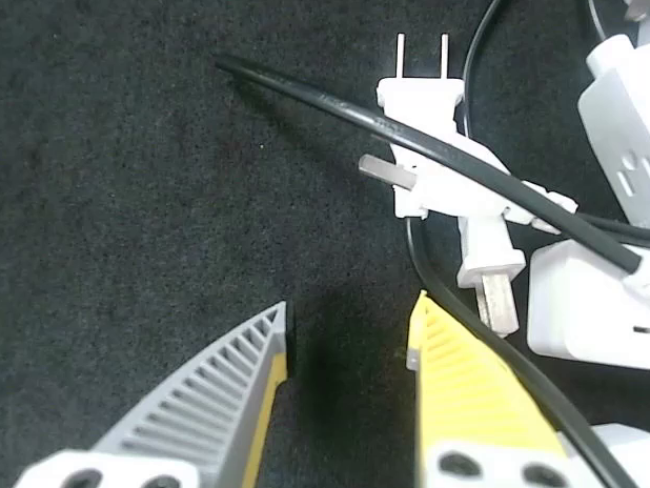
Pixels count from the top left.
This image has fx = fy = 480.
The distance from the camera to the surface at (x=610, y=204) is 14.5 cm.
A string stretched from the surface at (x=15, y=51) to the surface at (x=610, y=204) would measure 18.9 cm.
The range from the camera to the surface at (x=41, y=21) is 14.9 cm.
